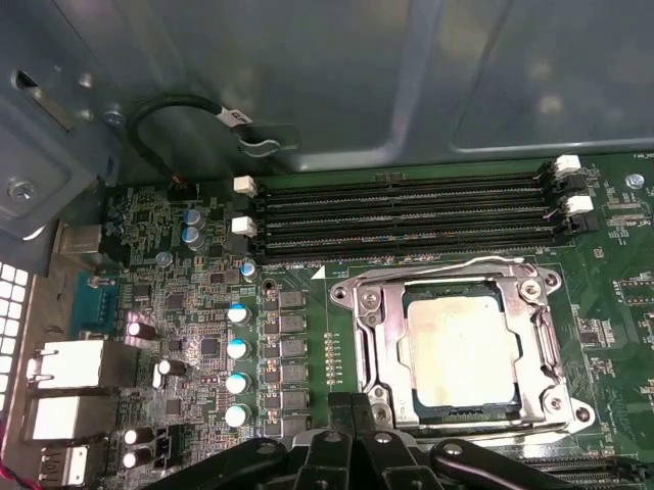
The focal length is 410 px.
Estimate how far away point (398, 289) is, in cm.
17.5
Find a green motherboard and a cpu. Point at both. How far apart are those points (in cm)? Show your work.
Green motherboard: at (297, 338), depth ≈ 17.4 cm
Cpu: at (459, 350), depth ≈ 16.4 cm
Offset across the image ≈ 6.6 cm
Depth offset = 17.4 - 16.4 = 1.0 cm
Distance = √(offset across the image² + depth offset²) = √(6.6² + 1.0²) = 6.7 cm
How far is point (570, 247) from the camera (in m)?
0.185
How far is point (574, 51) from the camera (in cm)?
14.0
